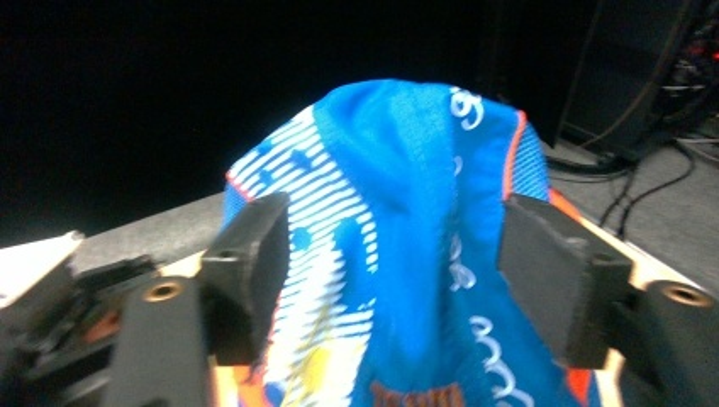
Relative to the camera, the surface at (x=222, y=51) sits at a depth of 35 inches.
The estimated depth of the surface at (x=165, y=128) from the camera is 36 inches.
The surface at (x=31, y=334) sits 10 inches from the camera.
